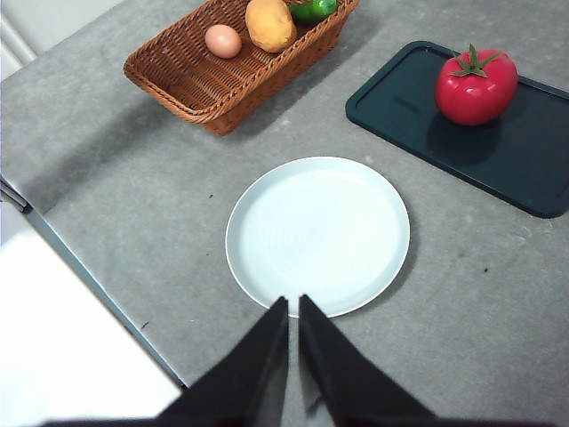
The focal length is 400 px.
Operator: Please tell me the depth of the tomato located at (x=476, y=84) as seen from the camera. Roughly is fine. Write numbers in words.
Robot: Four hundred two millimetres
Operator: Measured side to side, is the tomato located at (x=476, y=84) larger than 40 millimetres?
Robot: Yes
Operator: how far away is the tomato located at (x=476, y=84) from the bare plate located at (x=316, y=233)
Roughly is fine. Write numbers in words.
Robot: Two hundred eighteen millimetres
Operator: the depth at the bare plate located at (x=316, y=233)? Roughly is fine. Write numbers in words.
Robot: Four hundred seventeen millimetres
